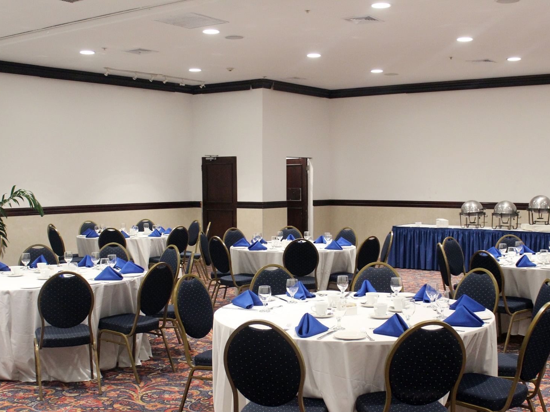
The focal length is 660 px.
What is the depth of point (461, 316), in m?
3.93
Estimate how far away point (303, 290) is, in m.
4.83
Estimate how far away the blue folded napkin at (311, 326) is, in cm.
376.6
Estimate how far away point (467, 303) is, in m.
4.24
